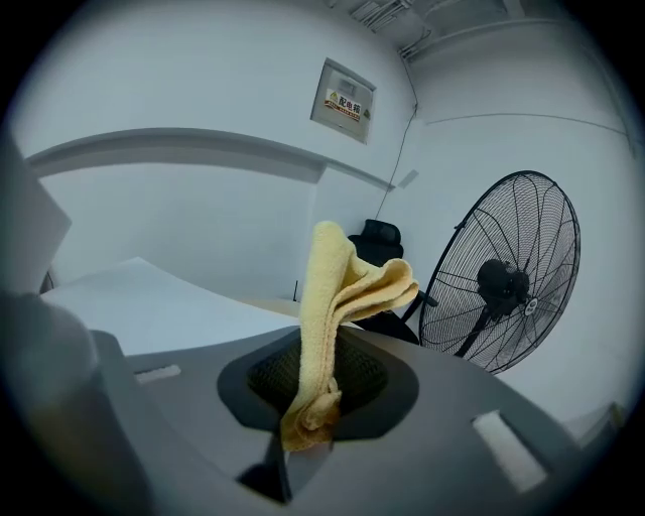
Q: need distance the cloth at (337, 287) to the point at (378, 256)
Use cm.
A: 114.0 cm
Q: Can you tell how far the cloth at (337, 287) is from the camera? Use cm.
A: 9.8 cm
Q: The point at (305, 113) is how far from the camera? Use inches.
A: 27.7 in
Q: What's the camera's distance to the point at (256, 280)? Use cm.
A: 107.4 cm
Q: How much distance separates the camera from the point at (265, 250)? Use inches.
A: 40.8 in
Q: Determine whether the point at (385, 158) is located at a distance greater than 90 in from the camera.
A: no
